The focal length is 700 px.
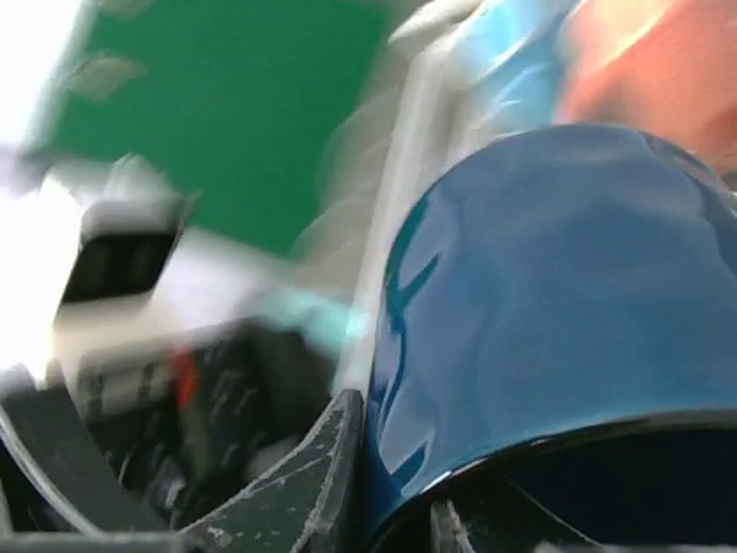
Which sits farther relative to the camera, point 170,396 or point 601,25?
point 601,25

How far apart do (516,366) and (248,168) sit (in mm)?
651

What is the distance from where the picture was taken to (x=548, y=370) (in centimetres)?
9.5

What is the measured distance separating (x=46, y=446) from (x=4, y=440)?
0.033 ft

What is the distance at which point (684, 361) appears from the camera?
0.090m

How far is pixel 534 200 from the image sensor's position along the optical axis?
0.123 m

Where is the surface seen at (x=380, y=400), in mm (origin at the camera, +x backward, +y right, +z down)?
(-117, 2, 21)

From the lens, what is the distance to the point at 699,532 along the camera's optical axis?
135 mm

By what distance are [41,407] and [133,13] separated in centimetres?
54.6

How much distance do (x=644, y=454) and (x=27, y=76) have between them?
695mm

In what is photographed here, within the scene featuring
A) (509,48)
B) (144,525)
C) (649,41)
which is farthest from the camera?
(509,48)

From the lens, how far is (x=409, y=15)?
2.434 feet

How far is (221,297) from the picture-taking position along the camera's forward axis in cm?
83.4

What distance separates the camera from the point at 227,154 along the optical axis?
70.9 cm

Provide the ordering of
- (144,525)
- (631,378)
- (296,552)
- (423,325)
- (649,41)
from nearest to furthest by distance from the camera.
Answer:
(296,552)
(631,378)
(423,325)
(144,525)
(649,41)

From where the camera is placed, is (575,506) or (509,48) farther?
(509,48)

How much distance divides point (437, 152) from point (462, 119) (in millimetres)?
50

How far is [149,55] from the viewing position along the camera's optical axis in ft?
2.171

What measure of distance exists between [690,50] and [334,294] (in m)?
0.447

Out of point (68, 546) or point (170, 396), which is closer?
point (68, 546)

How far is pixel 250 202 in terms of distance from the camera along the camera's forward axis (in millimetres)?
728

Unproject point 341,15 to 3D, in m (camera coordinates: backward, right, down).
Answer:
(-0.734, -0.026, -0.271)

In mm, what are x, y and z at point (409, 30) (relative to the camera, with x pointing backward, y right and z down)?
(-730, 43, -255)
